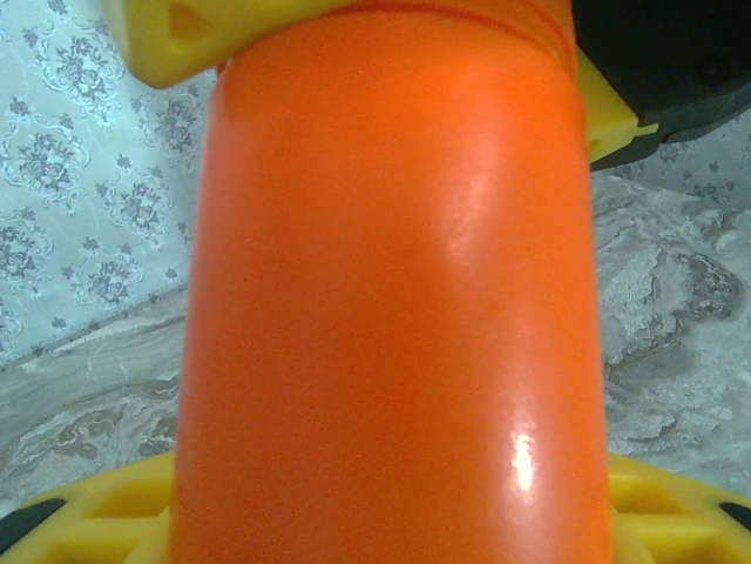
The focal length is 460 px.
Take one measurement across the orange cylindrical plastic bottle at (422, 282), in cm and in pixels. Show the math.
Real size ≈ 4.8 cm
Endpoints: (191, 282), (594, 282)
Size in pixels = 594 − 191 = 403 px
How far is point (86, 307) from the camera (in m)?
0.466
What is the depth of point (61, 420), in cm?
37.1
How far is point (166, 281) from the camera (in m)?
0.511
